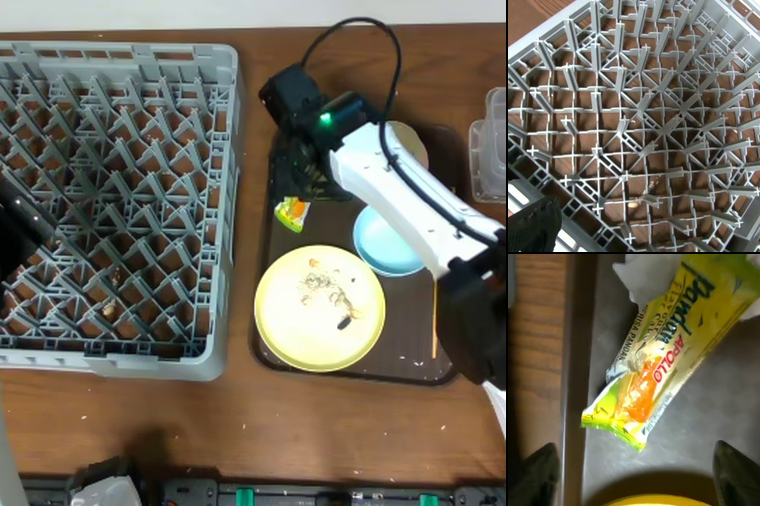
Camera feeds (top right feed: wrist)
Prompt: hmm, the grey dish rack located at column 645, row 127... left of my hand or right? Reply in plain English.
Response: From what I can see, left.

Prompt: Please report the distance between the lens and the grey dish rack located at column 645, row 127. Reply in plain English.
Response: Somewhere near 40.5 centimeters.

